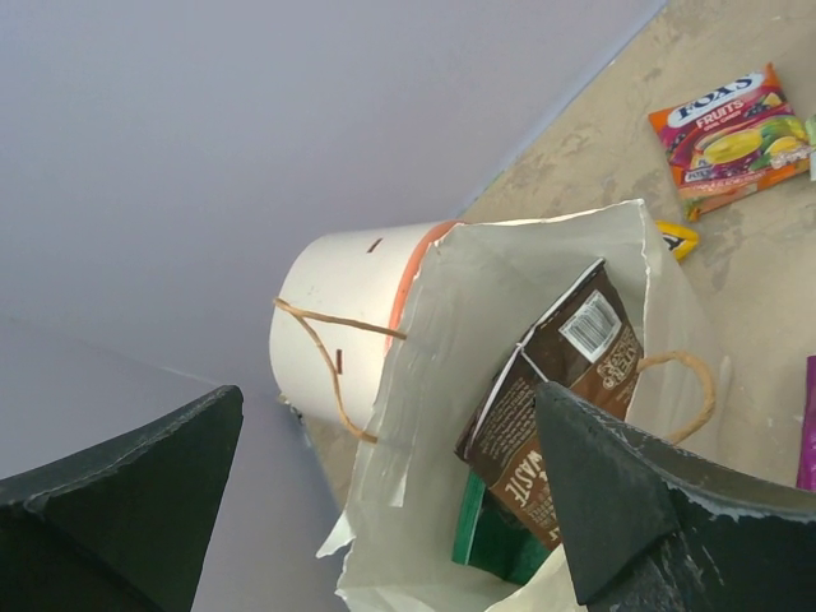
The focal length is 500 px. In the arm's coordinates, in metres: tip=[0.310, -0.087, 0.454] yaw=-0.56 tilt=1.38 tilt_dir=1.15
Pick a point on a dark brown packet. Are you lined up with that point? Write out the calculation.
Dark brown packet: pixel (582, 347)
Where the gripper would land if it went straight down: (665, 518)
Gap right in the picture: about 0.005 m (measured parallel to the ground, though from here the point appears left of the landing spot)
Gap up in the picture: about 0.094 m
Picture right, in the arm's axes = (cos(yaw), sin(yaw)) = (cos(-0.56), sin(-0.56)) = (0.847, -0.531)
Picture up, in the arm's axes = (-sin(yaw), cos(yaw)) = (0.531, 0.847)
Move = gap right * picture right + gap up * picture up = 0.005 * (0.847, -0.531) + 0.094 * (0.531, 0.847) = (0.054, 0.077) m
Goal = tip + move = (0.310, -0.087) + (0.054, 0.077) = (0.364, -0.010) m
Length of the move = sqrt(0.054^2 + 0.077^2) = 0.094 m
Lined up (within 0.02 m)? 0.094 >= 0.02, so no
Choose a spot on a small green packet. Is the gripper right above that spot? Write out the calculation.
Small green packet: pixel (494, 542)
Where the gripper would land if it went straight down: (665, 518)
Gap right in the picture: about -0.106 m
Gap up in the picture: about -0.024 m
Picture right, in the arm's axes = (cos(yaw), sin(yaw)) = (cos(-0.56), sin(-0.56)) = (0.847, -0.531)
Picture up, in the arm's axes = (-sin(yaw), cos(yaw)) = (0.531, 0.847)
Move = gap right * picture right + gap up * picture up = -0.106 * (0.847, -0.531) + (-0.024) * (0.531, 0.847) = (-0.103, 0.036) m
Goal = tip + move = (0.310, -0.087) + (-0.103, 0.036) = (0.207, -0.051) m
Length of the move = sqrt((-0.103)^2 + 0.036^2) = 0.109 m
Lined up (within 0.02 m)? 0.109 >= 0.02, so no
